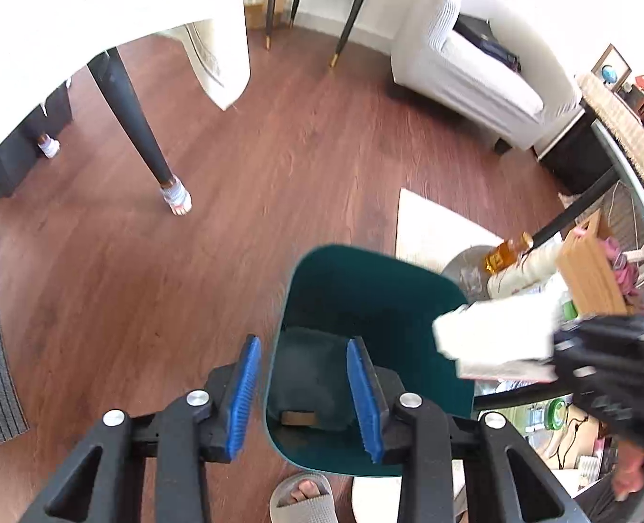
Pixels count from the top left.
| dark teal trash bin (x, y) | 383,282 |
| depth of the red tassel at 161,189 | Can't see any red tassel. |
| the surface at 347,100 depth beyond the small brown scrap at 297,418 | 19.1 in. |
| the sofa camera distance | 30.6 in. |
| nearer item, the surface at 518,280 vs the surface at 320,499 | The surface at 320,499. |
